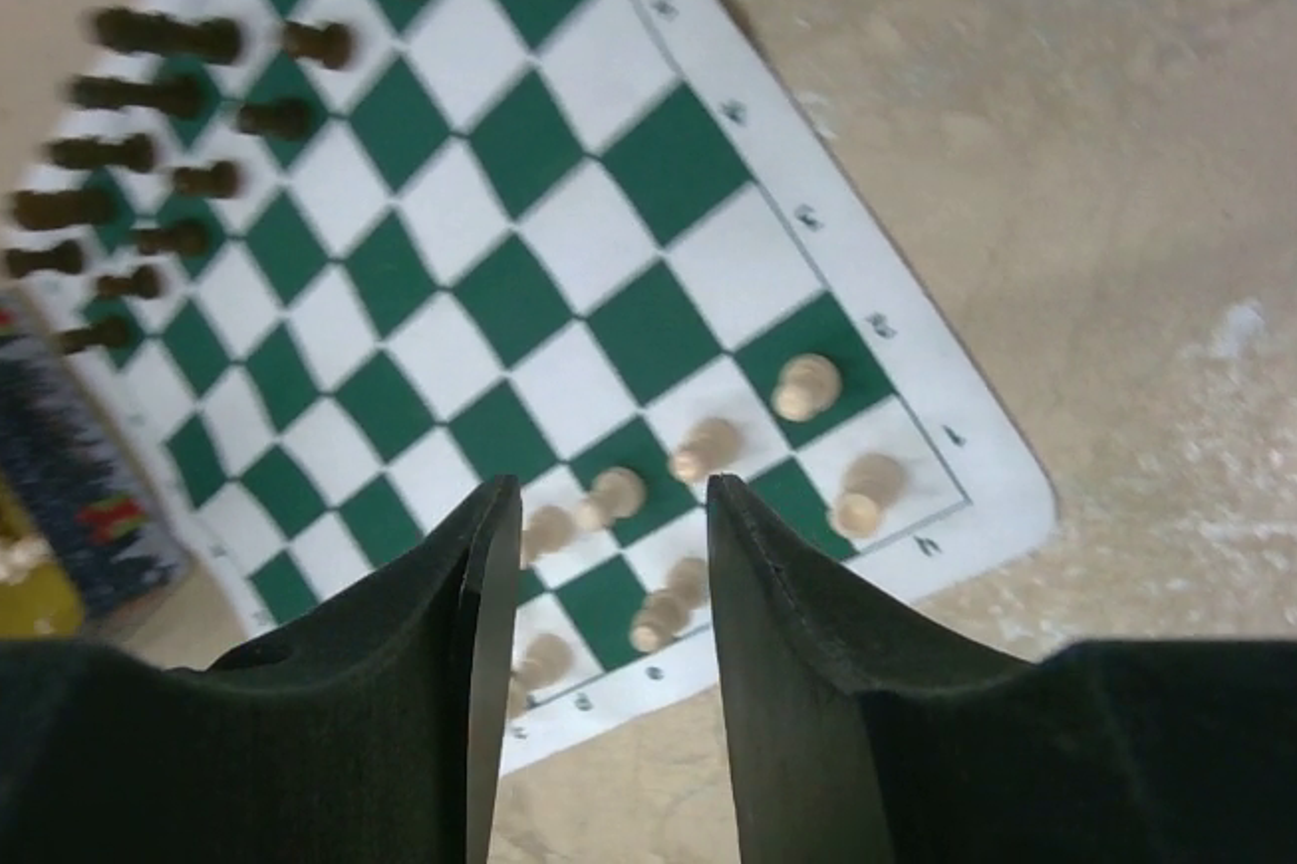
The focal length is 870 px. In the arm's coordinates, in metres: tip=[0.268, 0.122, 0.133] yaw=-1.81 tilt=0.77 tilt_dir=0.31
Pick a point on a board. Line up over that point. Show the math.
Board: at (527, 269)
Going straight down, the gripper lands at: (799, 359)
Error right in the image ≈ -0.095 m
Error up in the image ≈ 0.021 m
Image right, in the arm's axes = (cos(yaw), sin(yaw)) = (cos(-1.81), sin(-1.81)) = (-0.237, -0.972)
Image up, in the arm's axes = (-sin(yaw), cos(yaw)) = (0.972, -0.237)
Move = error right · image right + error up · image up = -0.095 · (-0.237, -0.972) + 0.021 · (0.972, -0.237) = (0.043, 0.087) m
New position = tip + move = (0.268, 0.122) + (0.043, 0.087) = (0.311, 0.209) m
Length of the move = √(0.043² + 0.087²) = 0.097 m
Lined up to begin with (within 0.02 m)? 0.097 ≥ 0.02, so no
